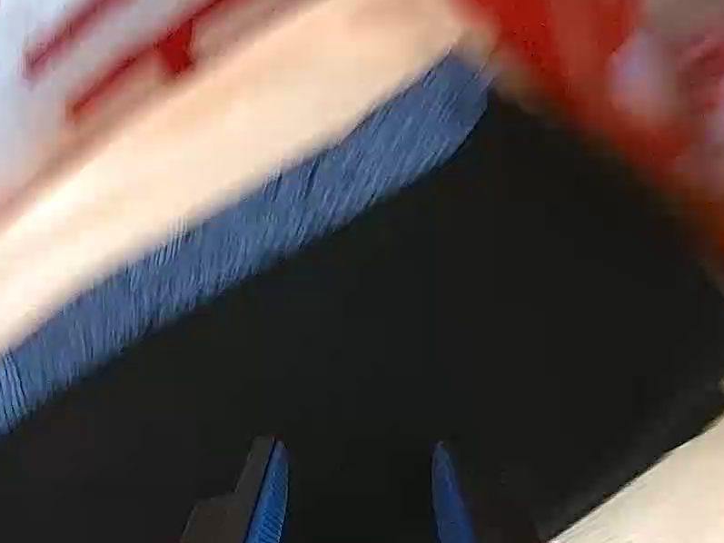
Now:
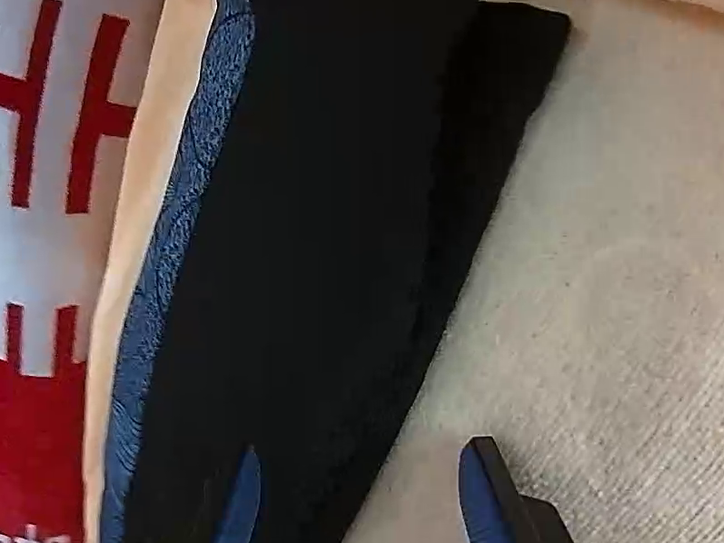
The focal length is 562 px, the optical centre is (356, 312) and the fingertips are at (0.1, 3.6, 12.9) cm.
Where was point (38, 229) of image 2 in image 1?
[21, 105]
